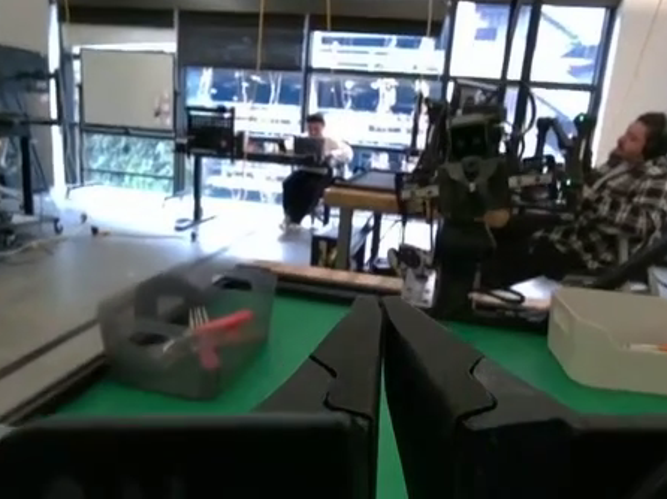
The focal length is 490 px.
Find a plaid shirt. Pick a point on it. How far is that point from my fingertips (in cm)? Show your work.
Where the fingertips would meet: pixel (380, 319), depth ≈ 11.0 cm
Plaid shirt: pixel (631, 193), depth ≈ 222.4 cm
Ahead = object depth - fingertip depth = 222.4 - 11.0 = 211.4 cm
Right of the fingertips ≈ 136.0 cm
Down from the fingertips ≈ -21.1 cm
Total distance = √(ahead² + right² + down²) = √(211.4² + 136.0² + (-21.1)²) = 252.3 cm
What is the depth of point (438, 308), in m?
0.74
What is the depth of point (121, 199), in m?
4.62
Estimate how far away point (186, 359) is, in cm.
47.3
